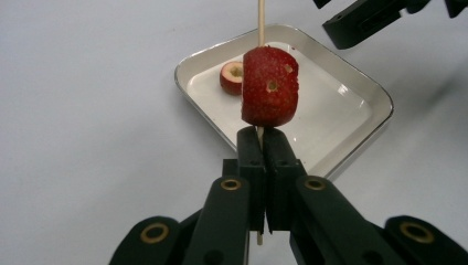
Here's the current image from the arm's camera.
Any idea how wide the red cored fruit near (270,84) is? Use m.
0.021 meters
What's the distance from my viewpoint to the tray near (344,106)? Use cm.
22.0 centimeters
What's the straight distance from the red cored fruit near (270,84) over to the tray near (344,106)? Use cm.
15.8 centimeters
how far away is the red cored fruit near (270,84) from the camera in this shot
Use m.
0.089 meters
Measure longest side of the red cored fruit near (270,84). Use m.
0.031 meters
